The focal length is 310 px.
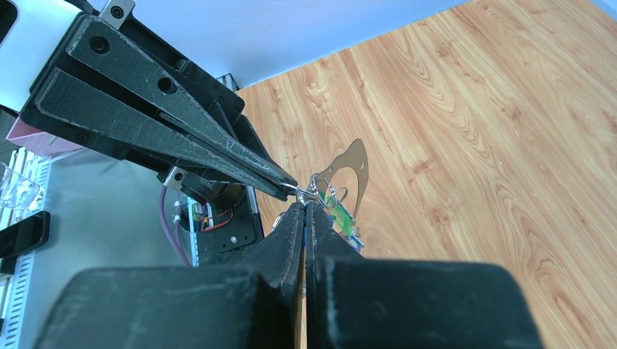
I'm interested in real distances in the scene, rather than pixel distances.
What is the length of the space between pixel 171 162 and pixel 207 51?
0.543m

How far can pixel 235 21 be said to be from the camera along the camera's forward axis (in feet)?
2.026

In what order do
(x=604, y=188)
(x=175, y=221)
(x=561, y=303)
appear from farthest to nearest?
(x=175, y=221), (x=604, y=188), (x=561, y=303)

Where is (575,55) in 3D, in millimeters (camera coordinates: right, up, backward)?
(469, 203, -537)

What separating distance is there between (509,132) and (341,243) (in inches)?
20.77

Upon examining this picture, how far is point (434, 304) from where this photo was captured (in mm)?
31

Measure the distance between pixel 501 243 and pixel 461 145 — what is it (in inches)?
6.51

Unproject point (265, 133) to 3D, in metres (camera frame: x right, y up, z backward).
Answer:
(-0.079, 0.078, -0.619)

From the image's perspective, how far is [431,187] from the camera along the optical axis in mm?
493

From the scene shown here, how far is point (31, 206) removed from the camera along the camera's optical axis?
67.0 centimetres

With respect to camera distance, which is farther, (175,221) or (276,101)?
(276,101)

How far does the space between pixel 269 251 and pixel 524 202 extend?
492 millimetres

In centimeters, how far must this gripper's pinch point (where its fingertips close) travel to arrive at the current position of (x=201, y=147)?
5.6

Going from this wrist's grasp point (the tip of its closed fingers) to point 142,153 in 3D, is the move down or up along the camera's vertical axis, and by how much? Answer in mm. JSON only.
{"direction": "up", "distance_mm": 30}

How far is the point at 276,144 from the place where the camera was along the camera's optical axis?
60.2 cm

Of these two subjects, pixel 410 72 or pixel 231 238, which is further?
pixel 410 72

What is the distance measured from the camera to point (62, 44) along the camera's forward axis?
14.1cm

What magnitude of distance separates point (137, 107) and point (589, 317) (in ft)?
1.723

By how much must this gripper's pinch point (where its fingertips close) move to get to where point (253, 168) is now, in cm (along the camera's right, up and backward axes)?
(-2.1, 2.0, -1.1)

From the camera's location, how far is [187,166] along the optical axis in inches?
7.81

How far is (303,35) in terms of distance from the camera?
68.0 cm

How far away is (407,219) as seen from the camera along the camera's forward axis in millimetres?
479

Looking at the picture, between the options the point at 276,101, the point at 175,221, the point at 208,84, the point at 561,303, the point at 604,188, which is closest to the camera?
the point at 208,84

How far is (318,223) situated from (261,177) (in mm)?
59

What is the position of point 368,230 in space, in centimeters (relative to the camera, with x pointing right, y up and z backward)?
(9.8, -9.1, -48.6)

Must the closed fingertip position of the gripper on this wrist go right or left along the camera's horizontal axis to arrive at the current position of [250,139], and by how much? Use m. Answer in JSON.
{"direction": "left", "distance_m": 0.029}

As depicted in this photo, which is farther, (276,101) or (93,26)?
(276,101)
